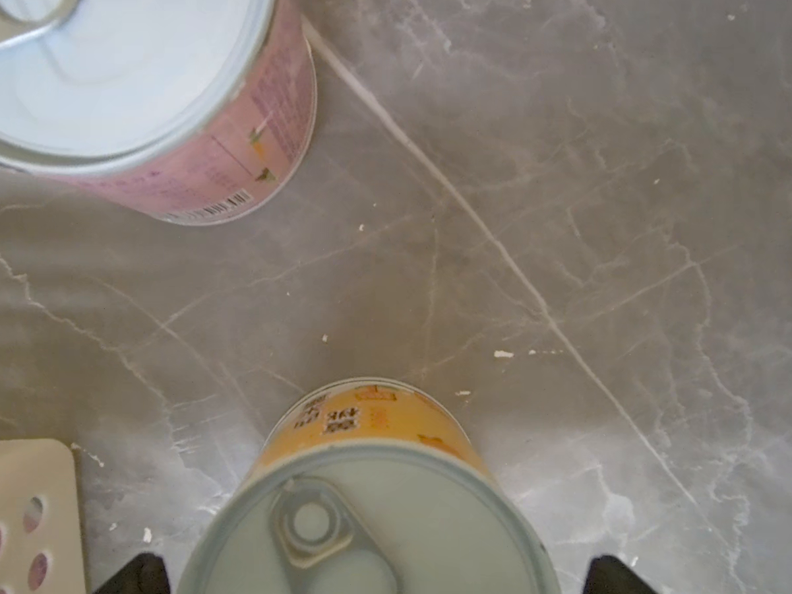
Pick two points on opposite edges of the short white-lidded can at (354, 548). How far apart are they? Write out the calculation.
True size ≈ 6.6 cm
Endpoints: (196, 548), (544, 548)
Size in the image = 544 − 196 = 348 px
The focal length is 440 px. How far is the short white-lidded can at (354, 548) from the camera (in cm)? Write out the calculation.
Depth = focal length × true size / size in the image = 440 × 6.6 / 348 = 8.3 cm
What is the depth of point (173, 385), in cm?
14.5
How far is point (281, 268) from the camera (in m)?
0.144
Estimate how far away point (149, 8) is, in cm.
8.0
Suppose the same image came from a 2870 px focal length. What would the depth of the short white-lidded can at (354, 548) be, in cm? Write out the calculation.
Depth = focal length × true size / size in the image = 2870 × 6.6 / 348 = 54.4 cm
